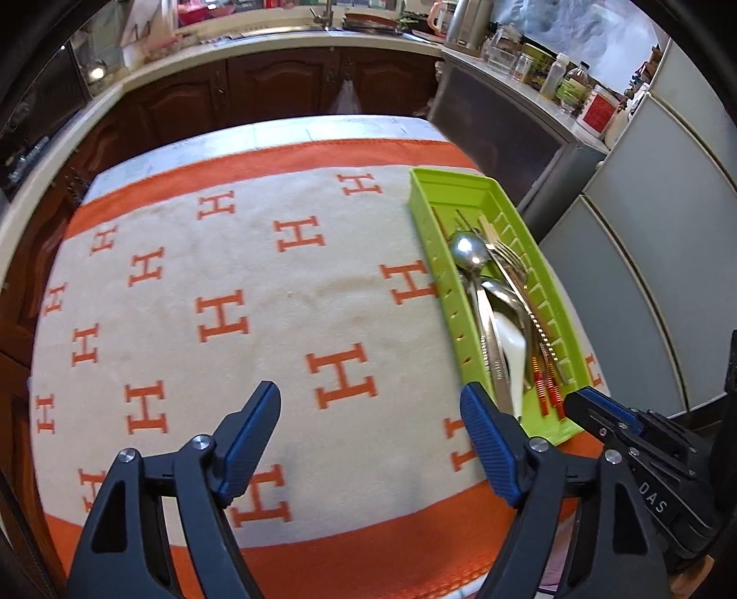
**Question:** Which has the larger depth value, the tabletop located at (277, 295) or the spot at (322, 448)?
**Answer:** the tabletop located at (277, 295)

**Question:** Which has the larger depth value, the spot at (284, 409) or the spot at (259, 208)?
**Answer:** the spot at (259, 208)

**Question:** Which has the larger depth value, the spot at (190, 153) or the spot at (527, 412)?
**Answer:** the spot at (190, 153)

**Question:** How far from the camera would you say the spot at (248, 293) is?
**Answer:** 23.6 cm

